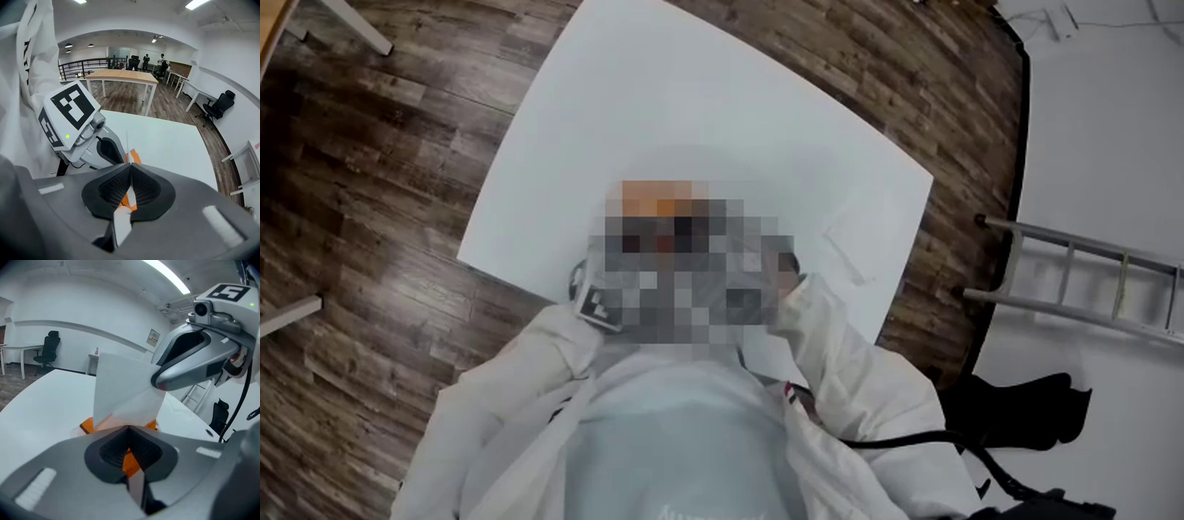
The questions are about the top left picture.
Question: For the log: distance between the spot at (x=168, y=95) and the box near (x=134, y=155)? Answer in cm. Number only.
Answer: 287

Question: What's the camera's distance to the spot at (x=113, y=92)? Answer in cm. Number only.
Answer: 213

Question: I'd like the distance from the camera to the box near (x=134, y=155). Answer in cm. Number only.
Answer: 19

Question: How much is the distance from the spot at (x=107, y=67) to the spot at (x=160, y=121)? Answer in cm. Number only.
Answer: 393

